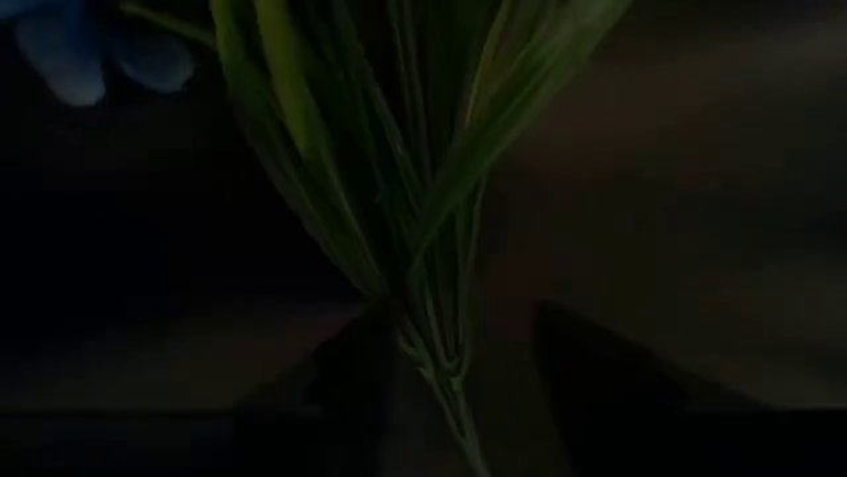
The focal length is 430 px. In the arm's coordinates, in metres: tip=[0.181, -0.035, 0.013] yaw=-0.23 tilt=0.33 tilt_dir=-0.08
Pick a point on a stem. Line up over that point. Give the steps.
Stem: at (163, 20)
Going straight down, the gripper lands at: (443, 293)
Error right in the picture ≈ -0.063 m
Error up in the picture ≈ 0.070 m
Picture right, in the arm's axes = (cos(yaw), sin(yaw)) = (cos(-0.23), sin(-0.23)) = (0.974, -0.228)
Picture up, in the arm's axes = (-sin(yaw), cos(yaw)) = (0.228, 0.974)
Move = error right × picture right + error up × picture up = -0.063 × (0.974, -0.228) + 0.070 × (0.228, 0.974) = (-0.045, 0.083) m
New position = tip + move = (0.181, -0.035) + (-0.045, 0.083) = (0.136, 0.048) m
Distance to move = √((-0.045)² + 0.083²) = 0.094 m
Already lined up (within 0.02 m)? 0.094 ≥ 0.02, so no
